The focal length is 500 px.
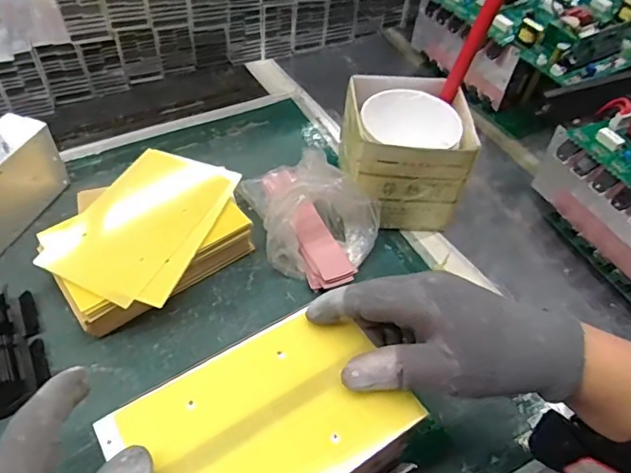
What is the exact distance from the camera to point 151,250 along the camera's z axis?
418mm

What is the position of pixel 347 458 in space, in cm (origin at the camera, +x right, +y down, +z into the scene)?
(1.8, 12.7, 28.9)

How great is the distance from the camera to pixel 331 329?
0.332 meters

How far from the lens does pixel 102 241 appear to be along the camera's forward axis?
0.413m

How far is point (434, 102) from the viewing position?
0.497 m

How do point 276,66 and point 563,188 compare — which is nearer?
point 563,188

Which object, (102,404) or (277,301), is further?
(277,301)

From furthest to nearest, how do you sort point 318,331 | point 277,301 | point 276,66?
1. point 276,66
2. point 277,301
3. point 318,331

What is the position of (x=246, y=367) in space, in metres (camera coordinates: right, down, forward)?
(-0.045, 0.084, 0.317)

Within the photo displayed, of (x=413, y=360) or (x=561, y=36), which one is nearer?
(x=413, y=360)

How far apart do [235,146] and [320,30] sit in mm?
244

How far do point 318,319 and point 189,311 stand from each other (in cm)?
16.4

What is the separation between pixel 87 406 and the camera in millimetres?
374

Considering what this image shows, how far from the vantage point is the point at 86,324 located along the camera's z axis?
1.284ft

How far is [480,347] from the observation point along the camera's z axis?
281mm

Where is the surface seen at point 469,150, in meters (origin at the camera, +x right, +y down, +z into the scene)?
(0.132, -0.074, 0.441)

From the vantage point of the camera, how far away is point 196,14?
0.589m

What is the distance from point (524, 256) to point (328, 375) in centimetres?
29.4

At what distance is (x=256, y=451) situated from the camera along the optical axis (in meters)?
0.281

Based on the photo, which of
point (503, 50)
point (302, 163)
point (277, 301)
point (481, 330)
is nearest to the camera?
point (481, 330)

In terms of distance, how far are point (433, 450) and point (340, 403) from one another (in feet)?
0.406

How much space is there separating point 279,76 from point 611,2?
40.8 cm

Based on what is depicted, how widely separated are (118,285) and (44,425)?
15.6 centimetres
